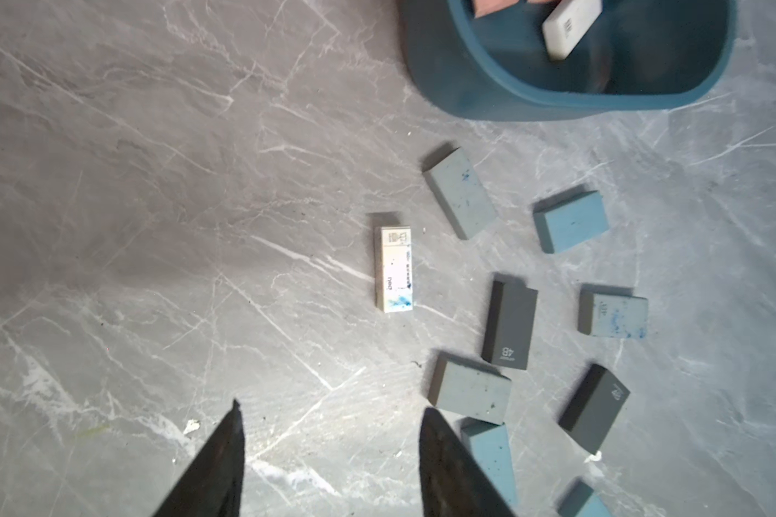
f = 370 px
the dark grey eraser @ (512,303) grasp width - 0.027 m
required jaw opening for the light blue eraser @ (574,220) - 0.026 m
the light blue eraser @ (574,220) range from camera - 0.226 m
